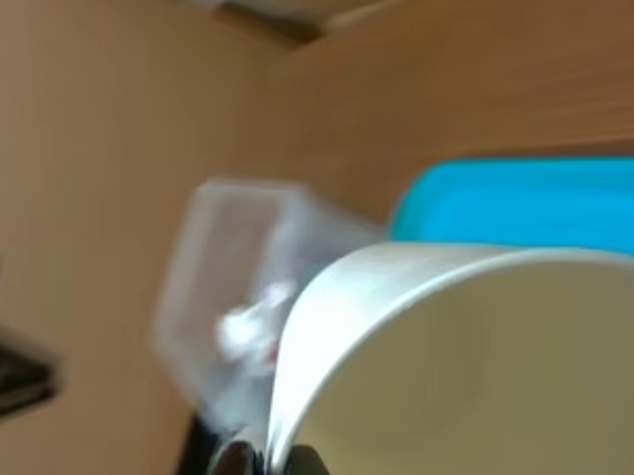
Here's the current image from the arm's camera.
At what distance from the camera does the spot at [398, 237] appear?
52.0 cm
Tell me how far into the scene the spot at [184, 324] sits, measured from the camera.
77.7 cm
How much deeper does the spot at [5, 452] sit in the image than the spot at [360, 150]?
32.9 cm
I need to know which of the spot at [189, 176] and the spot at [558, 186] is farther from the camera.
The spot at [189, 176]
Depth reading at the spot at [176, 11]?
104.1 cm
How far is the spot at [176, 11] away from the spot at [558, 186]?
79.9 cm
